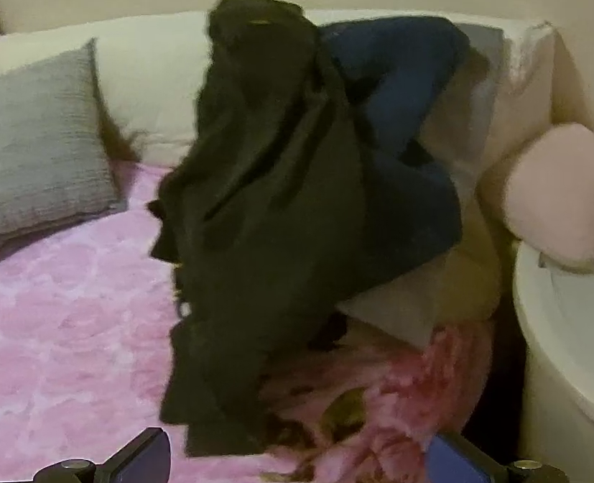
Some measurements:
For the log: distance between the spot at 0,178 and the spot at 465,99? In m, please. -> 0.817
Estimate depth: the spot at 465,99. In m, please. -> 0.742
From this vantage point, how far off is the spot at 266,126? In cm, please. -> 63.5
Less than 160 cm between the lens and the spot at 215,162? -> Yes.
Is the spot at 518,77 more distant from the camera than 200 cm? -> No.
